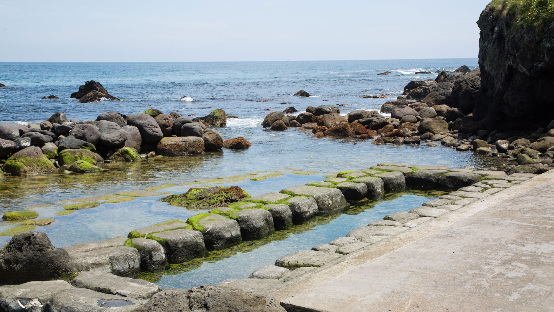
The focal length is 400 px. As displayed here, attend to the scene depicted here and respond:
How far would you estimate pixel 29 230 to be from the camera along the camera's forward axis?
5.98 meters

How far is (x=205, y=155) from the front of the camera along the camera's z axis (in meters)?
14.8

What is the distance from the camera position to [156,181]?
10266 millimetres

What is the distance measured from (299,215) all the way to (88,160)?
8.84 metres

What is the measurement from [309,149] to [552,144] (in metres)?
8.11

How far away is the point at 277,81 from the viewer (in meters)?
70.4

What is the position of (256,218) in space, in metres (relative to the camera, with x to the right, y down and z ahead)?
(-0.29, 0.92, 5.81)

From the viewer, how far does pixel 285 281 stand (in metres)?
3.60

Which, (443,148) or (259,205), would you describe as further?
(443,148)

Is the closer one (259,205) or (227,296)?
(227,296)

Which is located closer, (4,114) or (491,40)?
(491,40)

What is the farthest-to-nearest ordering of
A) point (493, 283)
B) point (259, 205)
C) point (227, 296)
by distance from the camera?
point (259, 205) → point (493, 283) → point (227, 296)

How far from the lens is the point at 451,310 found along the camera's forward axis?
2.61m

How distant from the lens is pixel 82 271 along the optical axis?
4074 mm

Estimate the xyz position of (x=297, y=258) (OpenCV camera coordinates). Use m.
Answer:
(0.22, 1.09, 4.23)

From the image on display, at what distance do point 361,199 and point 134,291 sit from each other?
200 inches

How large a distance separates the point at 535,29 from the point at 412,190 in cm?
894

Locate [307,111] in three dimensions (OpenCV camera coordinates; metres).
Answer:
(2.00, -2.92, 26.03)

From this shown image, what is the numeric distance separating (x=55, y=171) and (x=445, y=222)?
1113 cm

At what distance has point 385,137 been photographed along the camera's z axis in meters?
17.7

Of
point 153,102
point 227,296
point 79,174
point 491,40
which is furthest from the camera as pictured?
point 153,102

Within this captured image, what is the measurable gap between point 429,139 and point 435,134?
0.63 metres

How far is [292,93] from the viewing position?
4841 centimetres
